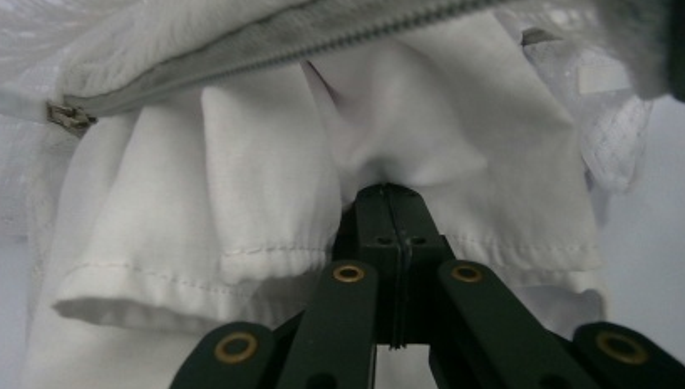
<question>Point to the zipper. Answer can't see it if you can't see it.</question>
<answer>(285,36)</answer>
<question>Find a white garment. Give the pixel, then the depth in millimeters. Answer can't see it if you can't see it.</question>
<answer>(243,202), 75 mm</answer>
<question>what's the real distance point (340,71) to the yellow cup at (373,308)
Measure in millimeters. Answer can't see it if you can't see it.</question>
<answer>can't see it</answer>
